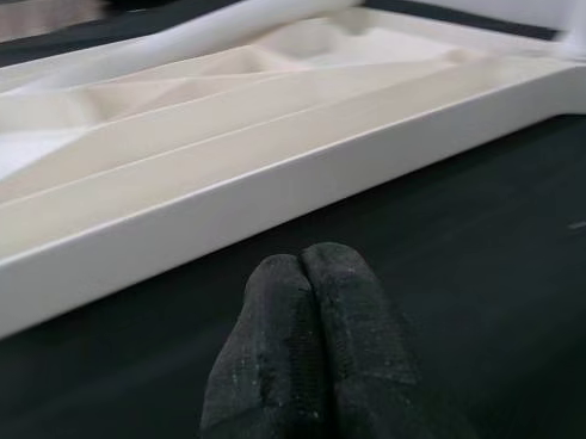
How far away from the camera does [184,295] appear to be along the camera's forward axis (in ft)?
0.652

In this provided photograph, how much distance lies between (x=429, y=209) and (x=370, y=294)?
17.8cm

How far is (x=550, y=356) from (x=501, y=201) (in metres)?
0.093

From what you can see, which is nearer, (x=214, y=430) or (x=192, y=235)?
(x=214, y=430)

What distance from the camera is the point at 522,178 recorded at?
265 millimetres

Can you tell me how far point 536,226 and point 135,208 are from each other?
17.9cm

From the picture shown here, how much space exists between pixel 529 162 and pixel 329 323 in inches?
9.75

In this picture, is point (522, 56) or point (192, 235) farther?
point (522, 56)

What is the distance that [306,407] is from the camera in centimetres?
6.1

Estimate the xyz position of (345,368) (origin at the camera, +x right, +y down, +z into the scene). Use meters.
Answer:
(0.007, 0.019, 0.063)

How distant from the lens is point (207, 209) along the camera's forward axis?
190mm

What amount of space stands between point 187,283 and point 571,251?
0.540 ft

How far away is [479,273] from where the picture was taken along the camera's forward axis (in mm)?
207

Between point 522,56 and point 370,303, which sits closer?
point 370,303

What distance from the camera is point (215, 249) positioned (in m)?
0.204

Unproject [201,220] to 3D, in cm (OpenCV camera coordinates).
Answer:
(-3.6, 0.1, 19.1)

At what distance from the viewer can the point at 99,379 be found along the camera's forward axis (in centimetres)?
17.1

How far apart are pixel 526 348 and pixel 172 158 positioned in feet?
0.509

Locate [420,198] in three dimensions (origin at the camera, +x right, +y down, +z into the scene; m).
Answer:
(0.064, -0.010, 0.247)

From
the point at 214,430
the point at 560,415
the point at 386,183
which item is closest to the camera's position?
the point at 214,430

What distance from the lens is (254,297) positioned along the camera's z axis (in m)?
0.077

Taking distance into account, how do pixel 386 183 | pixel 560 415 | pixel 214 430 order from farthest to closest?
pixel 386 183, pixel 560 415, pixel 214 430

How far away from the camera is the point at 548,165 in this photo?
0.903 feet
